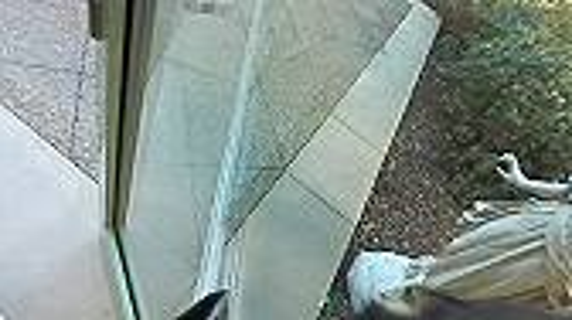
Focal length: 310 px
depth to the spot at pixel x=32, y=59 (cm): 139.5
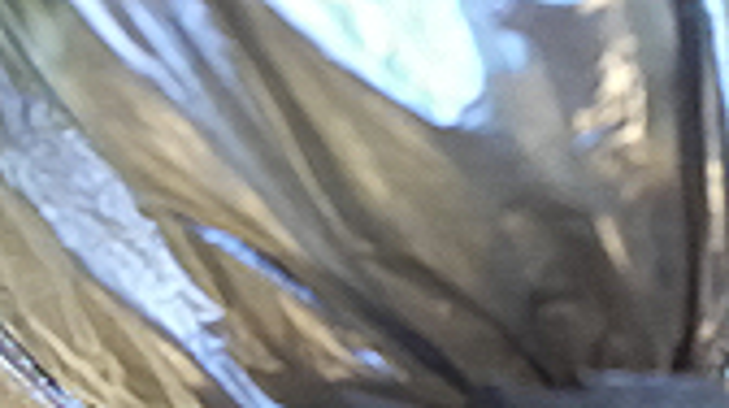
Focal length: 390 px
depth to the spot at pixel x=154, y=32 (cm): 20.8
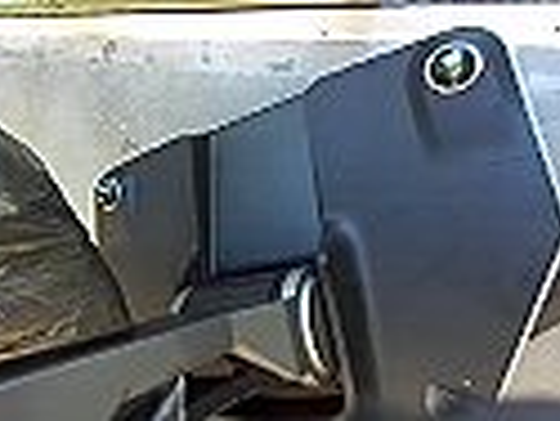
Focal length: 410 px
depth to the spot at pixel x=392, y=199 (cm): 46.1
